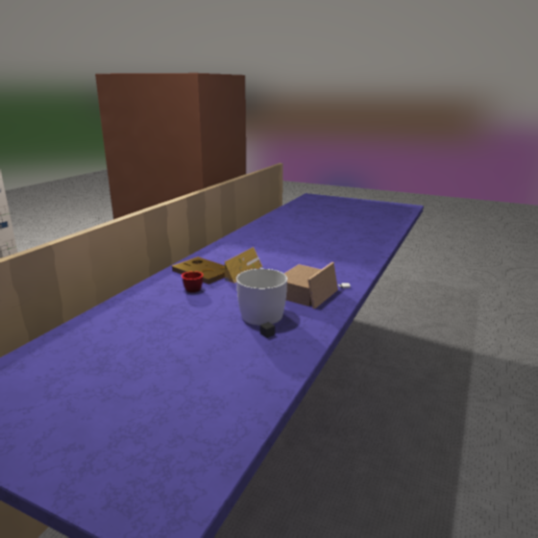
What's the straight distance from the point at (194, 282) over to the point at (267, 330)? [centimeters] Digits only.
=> 28.8
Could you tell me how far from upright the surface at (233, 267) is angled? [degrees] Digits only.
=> 29
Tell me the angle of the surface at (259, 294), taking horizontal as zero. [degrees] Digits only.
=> 89
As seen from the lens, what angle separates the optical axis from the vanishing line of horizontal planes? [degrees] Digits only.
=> 22
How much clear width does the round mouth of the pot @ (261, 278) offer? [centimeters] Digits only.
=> 11.1
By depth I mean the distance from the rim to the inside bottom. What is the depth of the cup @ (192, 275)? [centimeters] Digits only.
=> 3.4
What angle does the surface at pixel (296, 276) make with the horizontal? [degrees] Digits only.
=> 0
